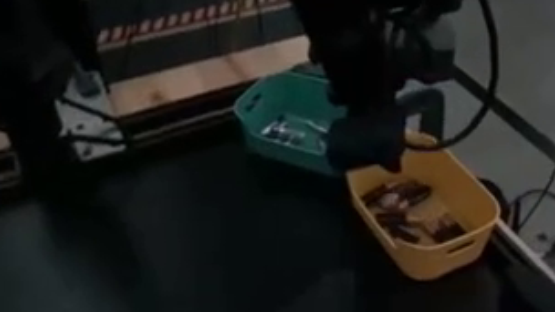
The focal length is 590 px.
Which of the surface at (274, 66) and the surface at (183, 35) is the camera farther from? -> the surface at (183, 35)
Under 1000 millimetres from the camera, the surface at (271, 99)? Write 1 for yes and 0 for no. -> 1
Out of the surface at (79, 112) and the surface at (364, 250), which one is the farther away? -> the surface at (79, 112)
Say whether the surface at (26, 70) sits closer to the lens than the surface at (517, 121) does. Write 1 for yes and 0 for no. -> 1
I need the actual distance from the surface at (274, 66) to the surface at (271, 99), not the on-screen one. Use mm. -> 143 millimetres
